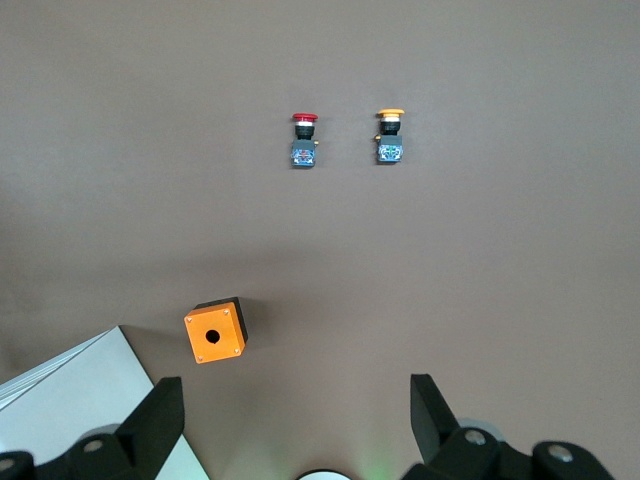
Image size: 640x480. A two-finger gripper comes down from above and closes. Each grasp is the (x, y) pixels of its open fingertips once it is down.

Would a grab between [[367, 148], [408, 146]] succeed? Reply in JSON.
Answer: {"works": true}

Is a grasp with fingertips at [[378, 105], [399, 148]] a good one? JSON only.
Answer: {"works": false, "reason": "finger_hits_object"}

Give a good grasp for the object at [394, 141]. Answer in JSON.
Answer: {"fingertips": [[370, 136], [405, 136]]}

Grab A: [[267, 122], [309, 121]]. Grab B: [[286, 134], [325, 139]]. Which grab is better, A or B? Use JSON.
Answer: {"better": "B", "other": "finger_hits_object"}

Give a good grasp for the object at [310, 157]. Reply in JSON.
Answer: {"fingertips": [[287, 140], [321, 141]]}

